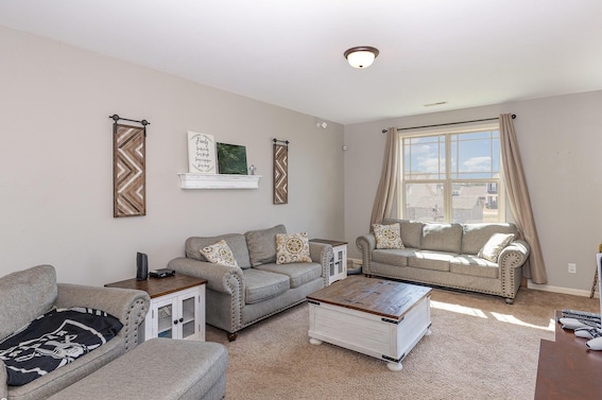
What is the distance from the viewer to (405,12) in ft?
7.43

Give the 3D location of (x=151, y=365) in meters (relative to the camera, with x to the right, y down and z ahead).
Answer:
(-0.77, 0.86, 1.78)

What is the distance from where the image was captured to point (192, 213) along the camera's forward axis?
3.79 metres

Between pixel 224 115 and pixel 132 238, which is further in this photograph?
pixel 224 115

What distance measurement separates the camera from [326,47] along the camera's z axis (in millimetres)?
2825

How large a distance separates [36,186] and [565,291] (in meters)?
5.88

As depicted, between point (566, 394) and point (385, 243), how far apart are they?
4177 mm

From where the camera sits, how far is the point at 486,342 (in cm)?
298

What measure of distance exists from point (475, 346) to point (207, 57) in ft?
11.5

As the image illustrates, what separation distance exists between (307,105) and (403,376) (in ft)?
11.9

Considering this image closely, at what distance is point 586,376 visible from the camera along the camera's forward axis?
43.0 inches

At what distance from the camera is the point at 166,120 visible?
11.6 feet

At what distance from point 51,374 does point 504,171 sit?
516 cm

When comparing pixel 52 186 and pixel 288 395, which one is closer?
pixel 288 395

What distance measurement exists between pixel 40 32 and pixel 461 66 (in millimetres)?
3602

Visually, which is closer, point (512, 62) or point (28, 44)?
point (28, 44)

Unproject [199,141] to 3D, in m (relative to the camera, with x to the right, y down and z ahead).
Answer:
(-1.13, -0.65, 3.79)

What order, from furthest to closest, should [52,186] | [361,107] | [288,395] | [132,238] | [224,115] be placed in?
[361,107] > [224,115] > [132,238] > [52,186] > [288,395]

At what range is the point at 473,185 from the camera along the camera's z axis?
507 cm

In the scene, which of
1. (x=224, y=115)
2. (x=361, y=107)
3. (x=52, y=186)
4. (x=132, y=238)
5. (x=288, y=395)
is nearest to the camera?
(x=288, y=395)

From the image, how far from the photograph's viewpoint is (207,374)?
71.2 inches

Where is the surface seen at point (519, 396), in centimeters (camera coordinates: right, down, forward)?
(145, 130, 219)

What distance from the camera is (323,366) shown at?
2625 millimetres
